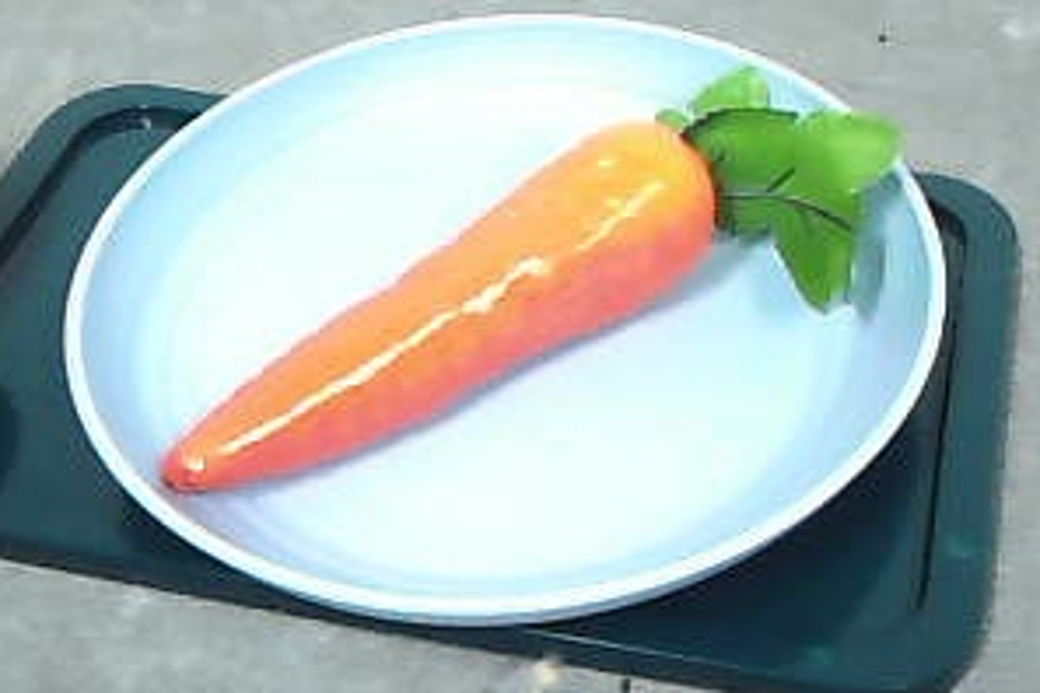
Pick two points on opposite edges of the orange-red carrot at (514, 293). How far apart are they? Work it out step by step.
Physical span ~ 12.2 cm
Opposite edges: (251, 481), (702, 160)
Span in the image = sqrt((702 - 251)**2 + (481 - 160)**2) = 554 px
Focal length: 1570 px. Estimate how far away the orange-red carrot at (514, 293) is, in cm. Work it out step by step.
Distance from the camera = focal length * physical span / span in the image = 1570 * 12.2 / 554 = 34.6 cm
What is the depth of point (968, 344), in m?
0.361
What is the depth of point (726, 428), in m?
0.346
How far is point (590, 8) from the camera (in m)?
0.474
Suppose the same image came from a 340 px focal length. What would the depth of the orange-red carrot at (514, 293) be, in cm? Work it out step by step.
Distance from the camera = focal length * physical span / span in the image = 340 * 12.2 / 554 = 7.5 cm
